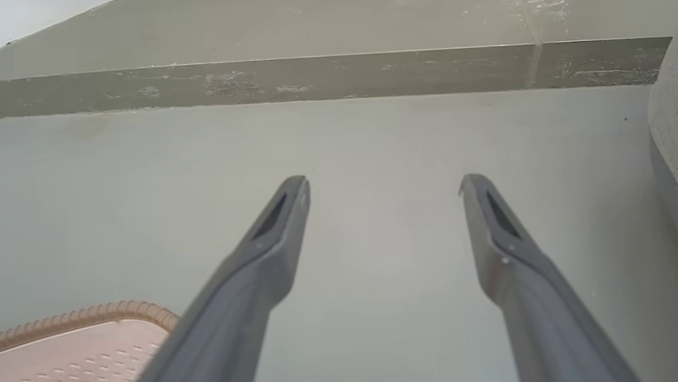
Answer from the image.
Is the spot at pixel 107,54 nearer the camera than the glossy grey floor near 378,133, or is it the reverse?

The glossy grey floor near 378,133.

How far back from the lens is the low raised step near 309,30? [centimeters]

56.2 cm.

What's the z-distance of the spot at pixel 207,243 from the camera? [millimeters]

458 mm.

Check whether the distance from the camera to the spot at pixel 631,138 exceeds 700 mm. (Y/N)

N.

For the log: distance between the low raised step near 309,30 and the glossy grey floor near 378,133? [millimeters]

196 mm.

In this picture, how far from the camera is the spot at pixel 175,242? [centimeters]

46.8 cm.

